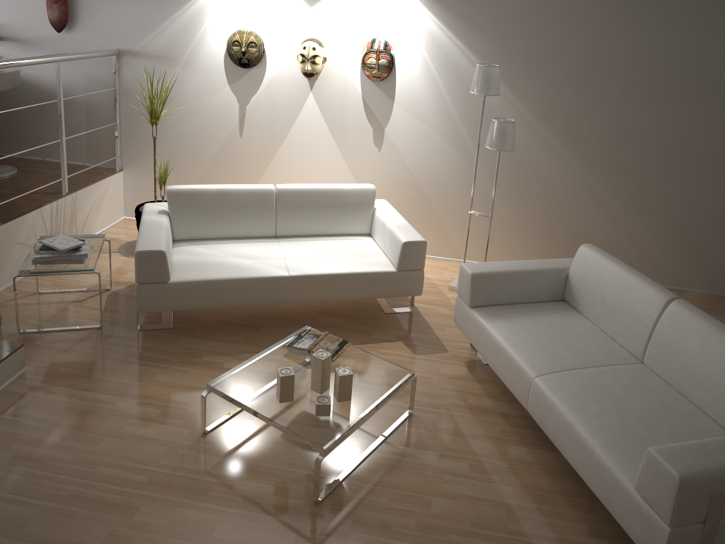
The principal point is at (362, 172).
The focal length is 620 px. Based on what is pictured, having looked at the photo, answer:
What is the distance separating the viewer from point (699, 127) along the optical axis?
4.61m

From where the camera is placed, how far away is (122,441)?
9.27ft

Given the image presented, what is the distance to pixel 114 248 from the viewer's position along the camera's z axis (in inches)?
193

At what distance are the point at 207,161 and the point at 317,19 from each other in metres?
1.55

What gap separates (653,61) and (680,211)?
1183 mm

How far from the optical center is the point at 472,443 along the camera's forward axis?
2.99 metres

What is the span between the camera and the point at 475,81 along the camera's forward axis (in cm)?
424

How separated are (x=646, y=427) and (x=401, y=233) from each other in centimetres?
187

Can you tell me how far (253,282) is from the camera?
3.72 metres

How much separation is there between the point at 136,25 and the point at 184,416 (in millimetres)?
3363

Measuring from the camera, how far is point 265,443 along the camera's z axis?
2.88 meters

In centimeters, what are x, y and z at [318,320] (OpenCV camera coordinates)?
(-29, 96, 403)

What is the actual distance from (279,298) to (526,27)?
268 cm

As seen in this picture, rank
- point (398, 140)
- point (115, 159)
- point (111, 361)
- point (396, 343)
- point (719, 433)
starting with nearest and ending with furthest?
1. point (719, 433)
2. point (111, 361)
3. point (396, 343)
4. point (398, 140)
5. point (115, 159)

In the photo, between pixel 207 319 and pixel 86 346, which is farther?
pixel 207 319

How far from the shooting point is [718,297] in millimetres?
4837

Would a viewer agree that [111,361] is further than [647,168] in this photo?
No

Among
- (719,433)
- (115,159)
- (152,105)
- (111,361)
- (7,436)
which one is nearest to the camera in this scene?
(719,433)

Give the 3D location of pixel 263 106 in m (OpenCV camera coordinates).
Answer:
(-0.82, -0.55, 5.14)

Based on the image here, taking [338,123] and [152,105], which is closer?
[152,105]

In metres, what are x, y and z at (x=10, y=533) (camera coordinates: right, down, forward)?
(-1.31, 1.35, 2.31)

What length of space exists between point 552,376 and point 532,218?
7.33ft

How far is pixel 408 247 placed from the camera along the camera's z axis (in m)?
3.93
